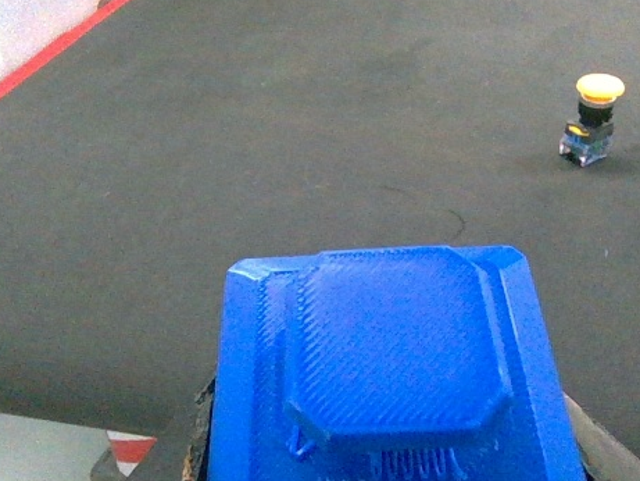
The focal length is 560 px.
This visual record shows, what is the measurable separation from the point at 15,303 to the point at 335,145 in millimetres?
343

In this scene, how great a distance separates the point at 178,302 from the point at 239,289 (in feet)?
1.280

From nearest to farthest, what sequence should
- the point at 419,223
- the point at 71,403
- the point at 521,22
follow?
the point at 71,403
the point at 419,223
the point at 521,22

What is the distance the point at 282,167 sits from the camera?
587 millimetres

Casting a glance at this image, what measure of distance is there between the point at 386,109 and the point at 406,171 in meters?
0.133

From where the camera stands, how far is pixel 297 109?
2.236ft

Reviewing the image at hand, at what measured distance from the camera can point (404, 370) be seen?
0.068 m

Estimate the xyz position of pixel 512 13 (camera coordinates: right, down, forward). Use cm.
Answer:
(29.8, -35.1, 86.6)

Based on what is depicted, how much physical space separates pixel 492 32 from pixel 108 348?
2.240 ft

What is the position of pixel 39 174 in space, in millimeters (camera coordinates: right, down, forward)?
(-311, -73, 627)

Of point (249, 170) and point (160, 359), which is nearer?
point (160, 359)

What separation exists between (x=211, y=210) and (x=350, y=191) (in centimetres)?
13.4

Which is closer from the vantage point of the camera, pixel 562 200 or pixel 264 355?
pixel 264 355

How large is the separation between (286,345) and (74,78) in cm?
86.1

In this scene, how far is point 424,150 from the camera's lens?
1.924 ft

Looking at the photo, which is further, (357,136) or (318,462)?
(357,136)

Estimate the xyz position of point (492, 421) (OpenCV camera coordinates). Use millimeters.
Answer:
(20, 21, 64)

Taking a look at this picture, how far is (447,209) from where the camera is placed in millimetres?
508

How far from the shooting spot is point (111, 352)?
426mm

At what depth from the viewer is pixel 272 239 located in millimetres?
500

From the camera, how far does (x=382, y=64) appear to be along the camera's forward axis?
76.1 cm

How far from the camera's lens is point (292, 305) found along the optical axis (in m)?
0.076

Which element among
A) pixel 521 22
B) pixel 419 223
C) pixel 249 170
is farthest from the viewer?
pixel 521 22
